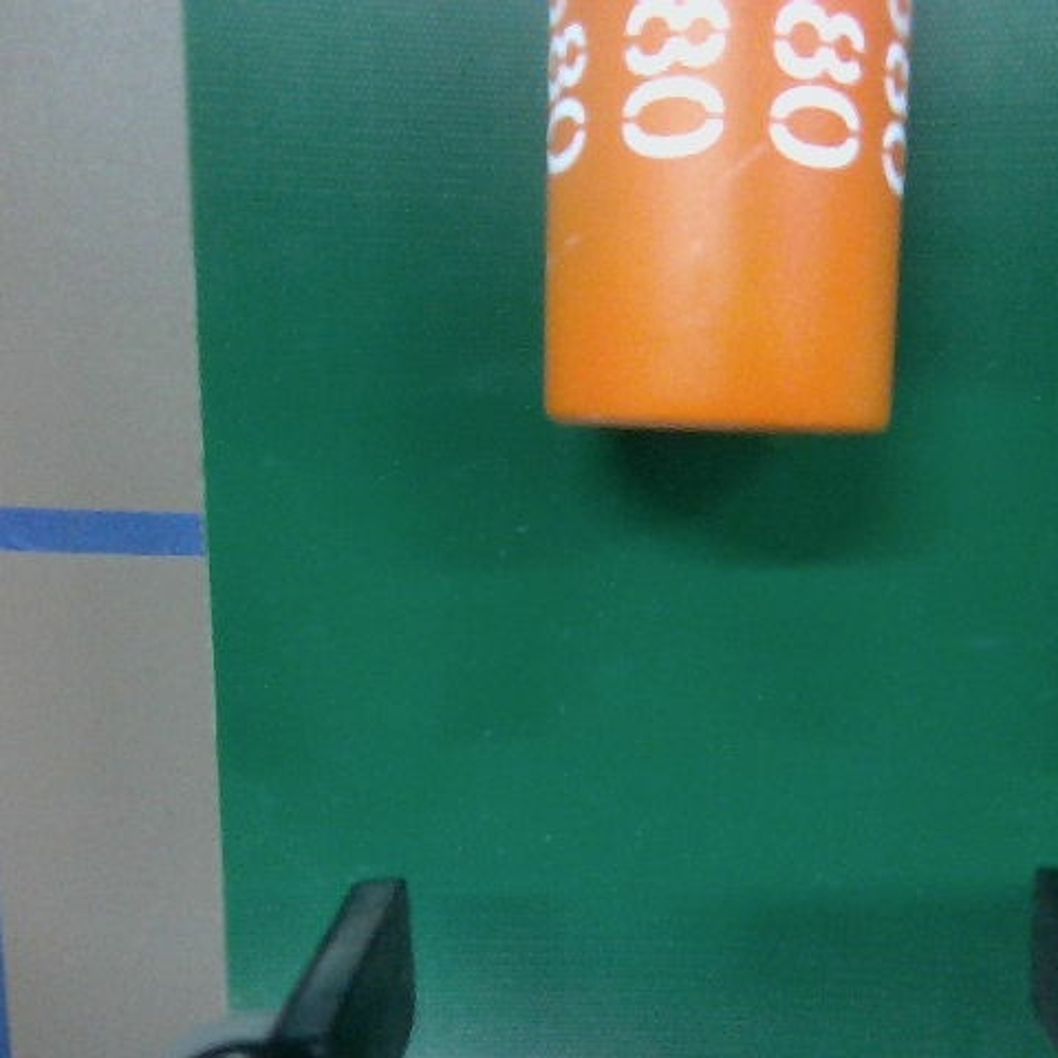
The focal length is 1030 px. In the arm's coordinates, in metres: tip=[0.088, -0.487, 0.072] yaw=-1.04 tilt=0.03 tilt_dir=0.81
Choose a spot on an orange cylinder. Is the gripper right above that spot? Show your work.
Orange cylinder: at (726, 133)
Spot straight below the gripper: (711, 874)
Error right in the image ≈ 0.001 m
Error up in the image ≈ 0.107 m
Image right, in the arm's axes = (cos(yaw), sin(yaw)) = (cos(-1.04), sin(-1.04)) = (0.506, -0.862)
Image up, in the arm's axes = (-sin(yaw), cos(yaw)) = (0.862, 0.506)
Move = error right × image right + error up × image up = 0.001 × (0.506, -0.862) + 0.107 × (0.862, 0.506) = (0.093, 0.053) m
Goal = tip + move = (0.088, -0.487) + (0.093, 0.053) = (0.181, -0.434) m
Distance to move = √(0.093² + 0.053²) = 0.107 m
Lined up (within 0.02 m)? 0.107 ≥ 0.02, so no
